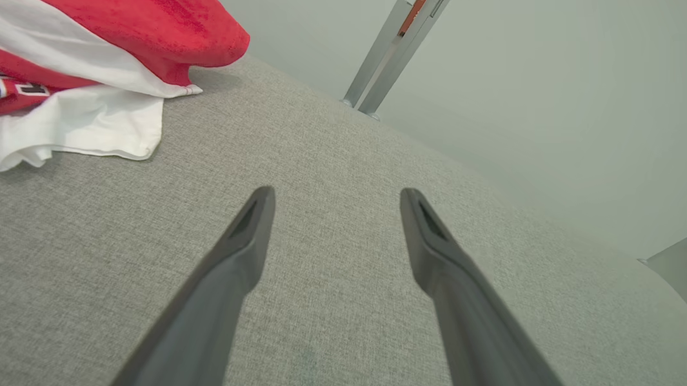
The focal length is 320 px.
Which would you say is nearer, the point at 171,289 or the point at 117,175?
the point at 171,289

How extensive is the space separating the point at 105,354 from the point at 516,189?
0.883m

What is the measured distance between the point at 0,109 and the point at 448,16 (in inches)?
24.96

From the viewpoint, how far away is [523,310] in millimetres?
279

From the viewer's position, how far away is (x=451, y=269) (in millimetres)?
76

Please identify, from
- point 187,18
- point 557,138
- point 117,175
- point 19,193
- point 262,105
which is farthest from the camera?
point 557,138

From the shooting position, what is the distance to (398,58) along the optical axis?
63.4 centimetres

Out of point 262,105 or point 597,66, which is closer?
point 262,105

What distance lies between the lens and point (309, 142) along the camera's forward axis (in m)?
0.298

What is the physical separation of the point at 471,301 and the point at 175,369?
6.0 centimetres

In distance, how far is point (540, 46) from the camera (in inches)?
23.45

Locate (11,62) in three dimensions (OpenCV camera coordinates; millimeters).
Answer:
(-179, -70, 149)

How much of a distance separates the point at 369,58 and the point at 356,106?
112 mm

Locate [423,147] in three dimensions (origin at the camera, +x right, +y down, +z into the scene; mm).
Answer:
(110, -64, 437)

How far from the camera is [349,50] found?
0.625 metres

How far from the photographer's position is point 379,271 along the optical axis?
23.2cm

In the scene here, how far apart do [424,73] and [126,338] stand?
2.153ft

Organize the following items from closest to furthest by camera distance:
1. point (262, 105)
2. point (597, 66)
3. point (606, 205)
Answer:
point (262, 105), point (597, 66), point (606, 205)

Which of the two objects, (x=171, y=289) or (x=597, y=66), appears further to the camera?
(x=597, y=66)

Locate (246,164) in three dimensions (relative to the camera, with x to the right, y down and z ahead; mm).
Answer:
(-75, -22, 240)

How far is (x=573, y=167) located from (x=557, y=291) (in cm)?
58.1

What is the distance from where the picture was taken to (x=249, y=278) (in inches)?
3.18

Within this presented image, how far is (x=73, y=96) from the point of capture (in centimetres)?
17.6
